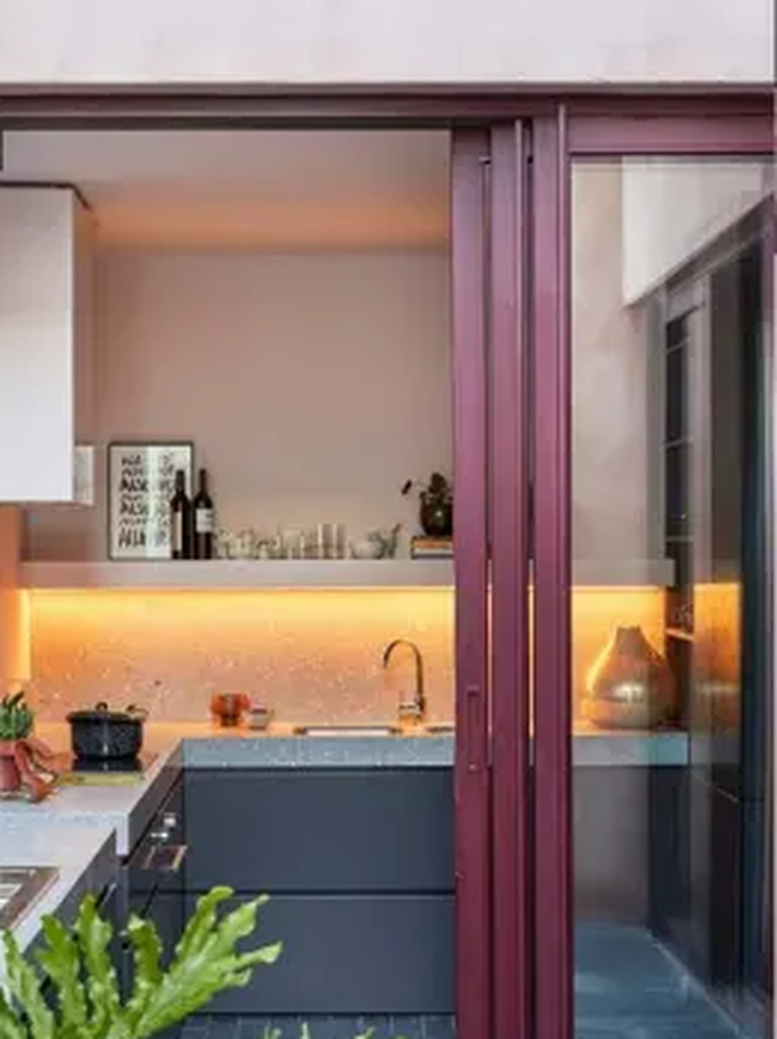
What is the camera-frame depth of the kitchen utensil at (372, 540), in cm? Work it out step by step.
Edges: (351, 543), (399, 543)
True span across the view ≈ 17.9 cm
Apparent span = 399 − 351 = 48 px
Focal length ≈ 1860 px
Distance = focal length × true span ÷ apparent span = 1860 × 17.9 ÷ 48 = 693.6 cm
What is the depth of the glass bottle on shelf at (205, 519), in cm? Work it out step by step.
Edges: (203, 467), (203, 560)
True span across the view ≈ 34.6 cm
Apparent span = 560 − 467 = 93 px
Distance = focal length × true span ÷ apparent span = 1860 × 34.6 ÷ 93 = 692.0 cm
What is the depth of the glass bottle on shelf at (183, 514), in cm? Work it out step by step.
Edges: (181, 469), (181, 560)
True span across the view ≈ 34.1 cm
Apparent span = 560 − 469 = 91 px
Distance = focal length × true span ÷ apparent span = 1860 × 34.1 ÷ 91 = 697.0 cm
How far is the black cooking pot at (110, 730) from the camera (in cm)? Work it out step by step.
Edges: (69, 731), (144, 731)
True span across the view ≈ 22.4 cm
Apparent span = 144 − 69 = 75 px
Distance = focal length × true span ÷ apparent span = 1860 × 22.4 ÷ 75 = 555.5 cm
